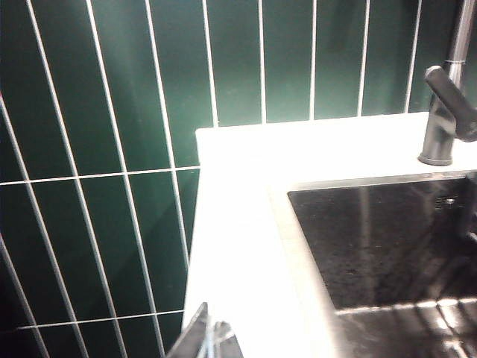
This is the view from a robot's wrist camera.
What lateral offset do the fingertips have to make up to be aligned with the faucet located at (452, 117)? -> Right 264 mm.
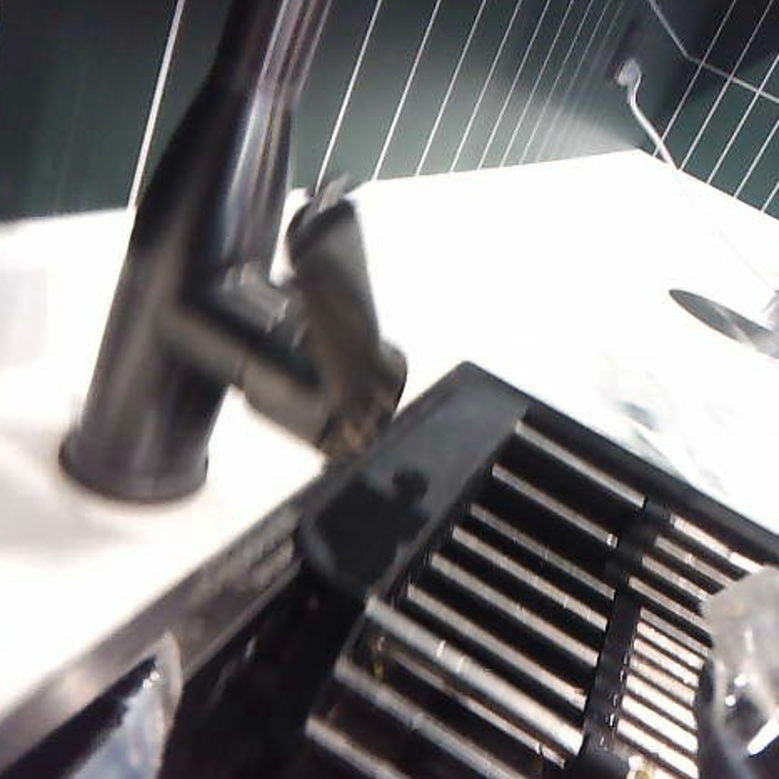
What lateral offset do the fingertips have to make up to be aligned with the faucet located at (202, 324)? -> Left 77 mm.
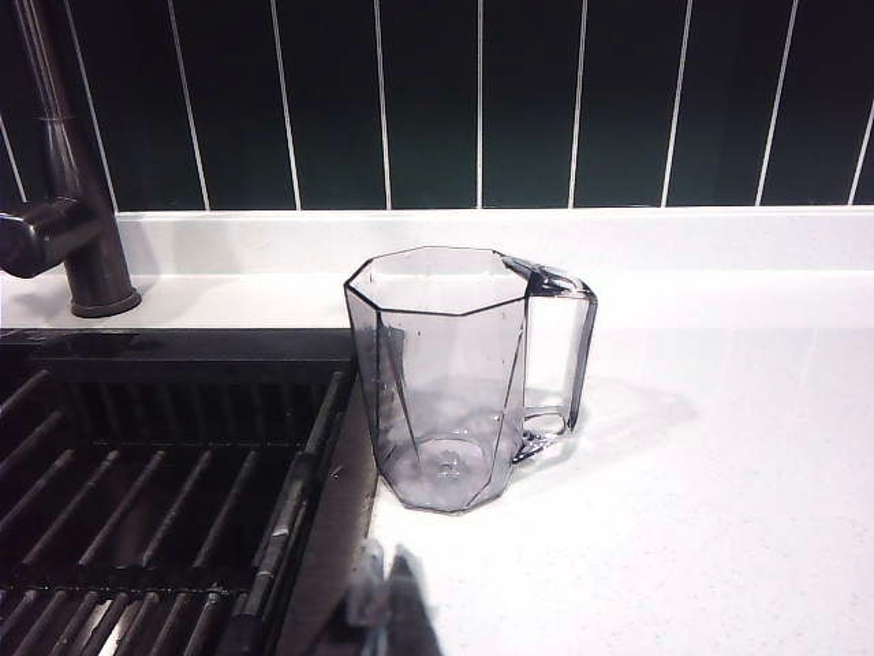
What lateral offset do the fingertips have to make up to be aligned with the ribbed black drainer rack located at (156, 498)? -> Left 174 mm.
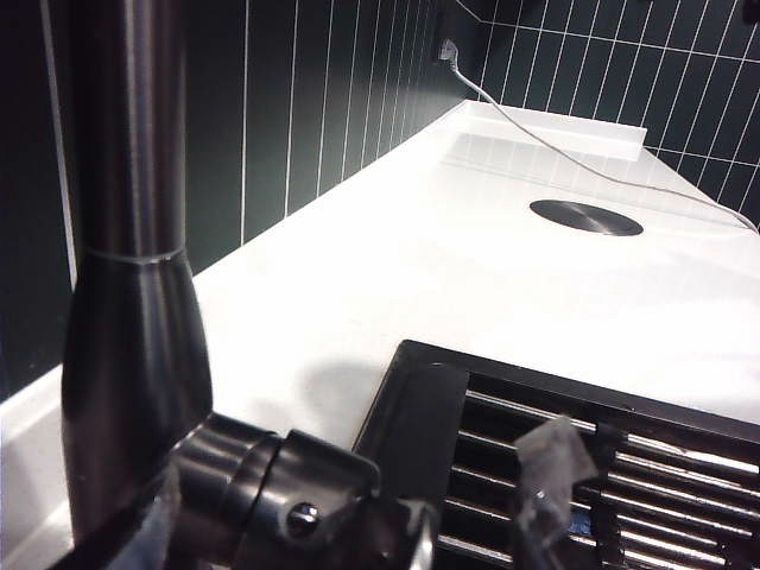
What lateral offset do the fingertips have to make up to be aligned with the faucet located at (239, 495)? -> Left 30 mm.
